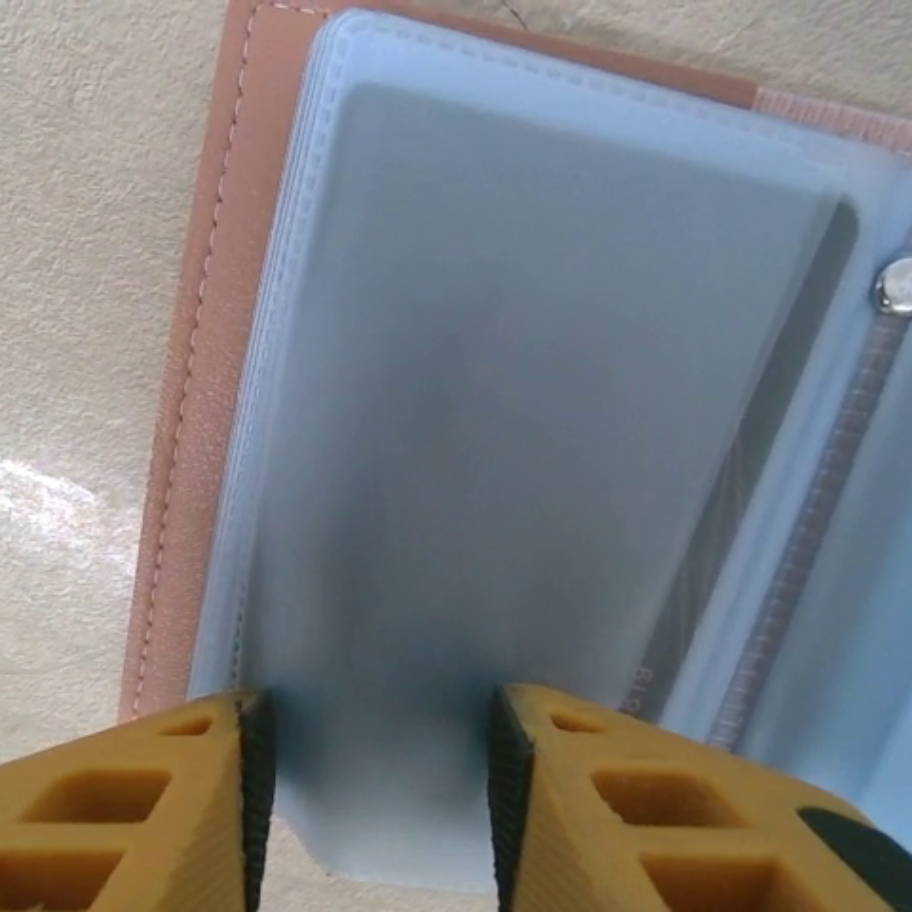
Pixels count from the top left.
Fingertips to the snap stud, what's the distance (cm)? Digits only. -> 8.1
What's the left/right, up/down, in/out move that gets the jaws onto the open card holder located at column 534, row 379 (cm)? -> 1.7 right; 4.2 up; 1.1 forward
